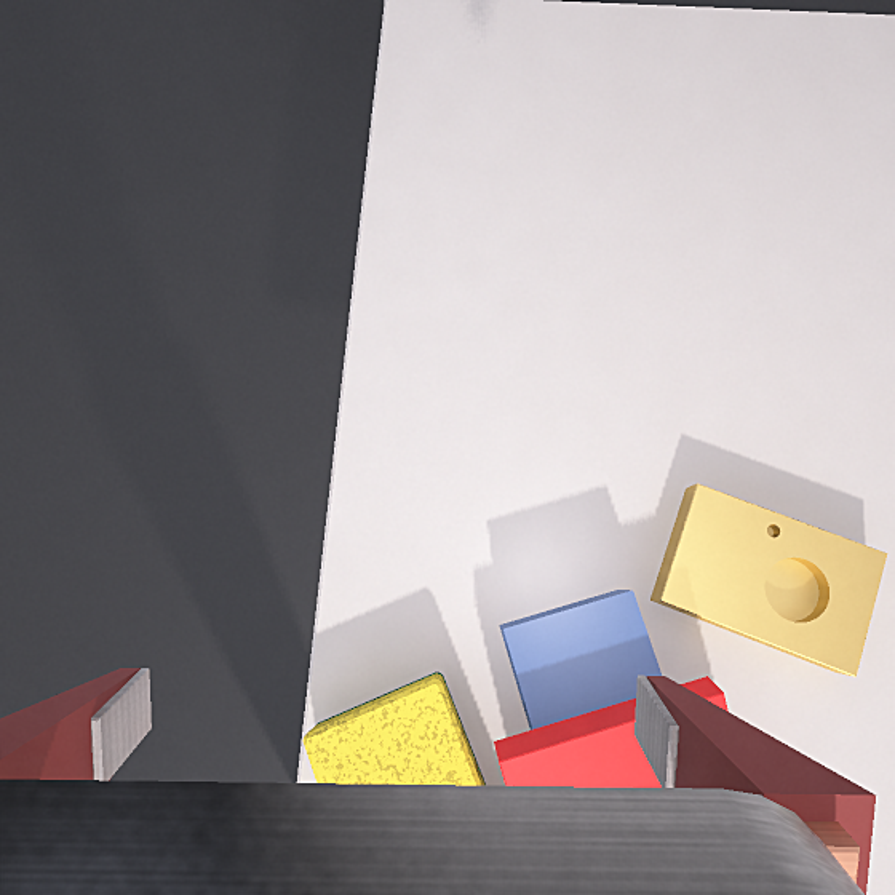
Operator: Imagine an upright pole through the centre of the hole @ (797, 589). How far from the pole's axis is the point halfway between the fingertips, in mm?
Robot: 173 mm
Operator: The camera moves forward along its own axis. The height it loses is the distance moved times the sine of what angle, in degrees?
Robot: 78°
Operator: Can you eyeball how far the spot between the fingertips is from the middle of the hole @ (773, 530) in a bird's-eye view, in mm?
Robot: 171 mm
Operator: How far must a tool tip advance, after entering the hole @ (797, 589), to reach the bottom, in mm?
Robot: 10 mm
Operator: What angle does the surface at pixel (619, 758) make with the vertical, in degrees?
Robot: 70°
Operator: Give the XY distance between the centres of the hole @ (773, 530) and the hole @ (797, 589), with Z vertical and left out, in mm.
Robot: 28 mm
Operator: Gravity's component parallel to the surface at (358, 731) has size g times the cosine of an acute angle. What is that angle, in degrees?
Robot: 90°
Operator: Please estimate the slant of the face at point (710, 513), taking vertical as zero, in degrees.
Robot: 90°
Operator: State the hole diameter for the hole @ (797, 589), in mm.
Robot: 30 mm
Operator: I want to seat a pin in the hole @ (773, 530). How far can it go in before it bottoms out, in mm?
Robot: 7 mm
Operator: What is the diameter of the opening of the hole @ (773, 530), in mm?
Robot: 6 mm
